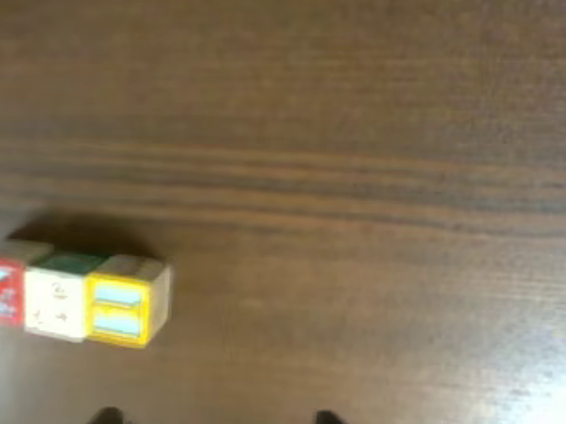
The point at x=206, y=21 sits 23.9 centimeters from the camera.
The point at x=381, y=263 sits 25.1 centimeters from the camera.
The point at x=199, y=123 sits 24.7 centimeters from the camera.
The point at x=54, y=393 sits 28.3 centimeters from the camera.
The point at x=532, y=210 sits 24.1 centimeters from the camera.
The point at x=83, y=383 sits 28.0 centimeters from the camera.
